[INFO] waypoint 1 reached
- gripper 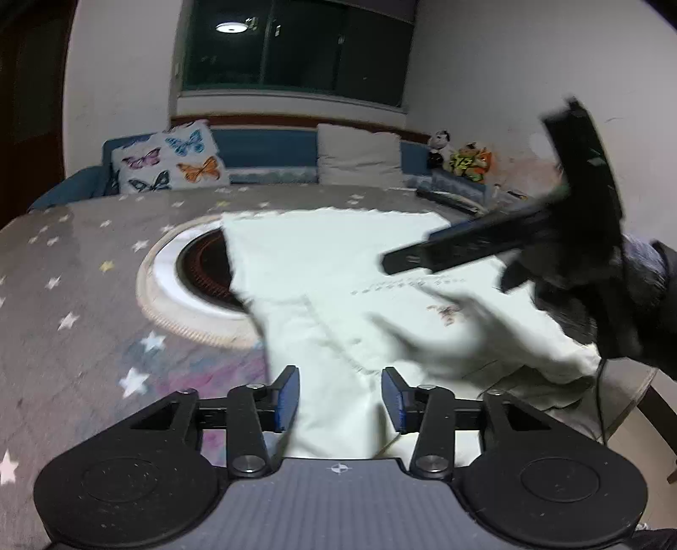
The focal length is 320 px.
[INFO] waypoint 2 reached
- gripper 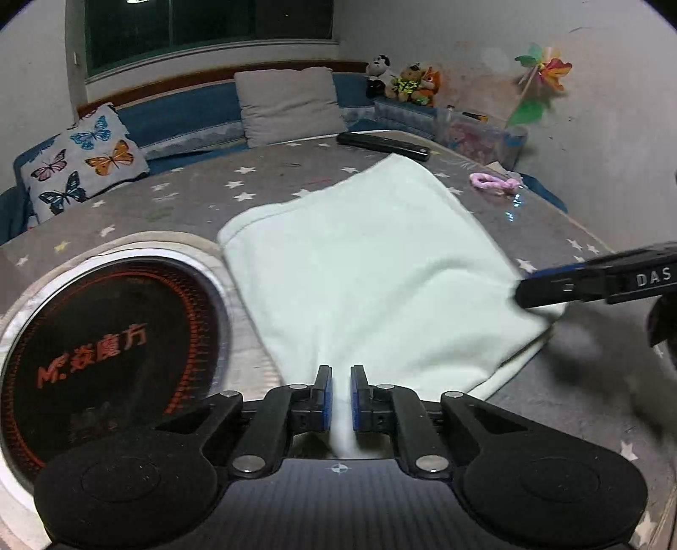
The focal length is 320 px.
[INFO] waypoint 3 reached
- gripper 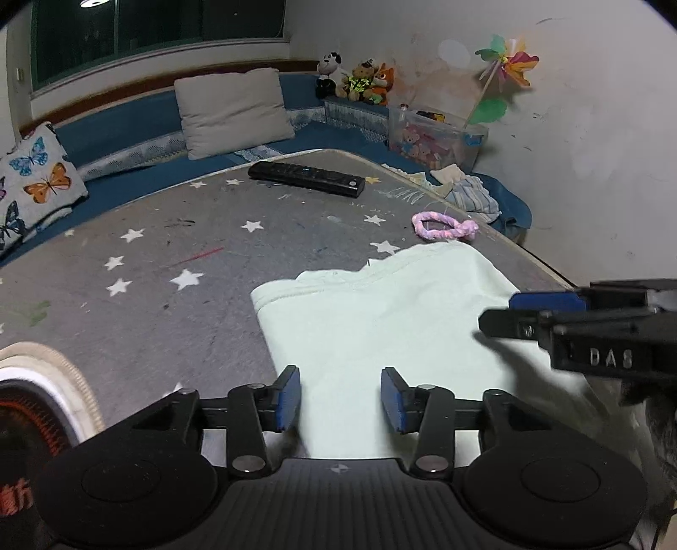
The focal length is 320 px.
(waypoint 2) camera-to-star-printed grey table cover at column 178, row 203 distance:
0.34 m
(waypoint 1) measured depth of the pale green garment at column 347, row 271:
0.36 m
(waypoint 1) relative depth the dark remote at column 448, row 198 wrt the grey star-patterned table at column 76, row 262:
0.43 m
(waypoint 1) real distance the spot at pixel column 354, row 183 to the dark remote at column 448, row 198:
1.27 m
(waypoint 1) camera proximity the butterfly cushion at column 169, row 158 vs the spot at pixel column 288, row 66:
The butterfly cushion at column 169, row 158
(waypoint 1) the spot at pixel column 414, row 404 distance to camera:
0.10 m
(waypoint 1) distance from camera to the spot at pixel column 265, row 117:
1.94 m
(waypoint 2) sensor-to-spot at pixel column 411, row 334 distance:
0.18 m
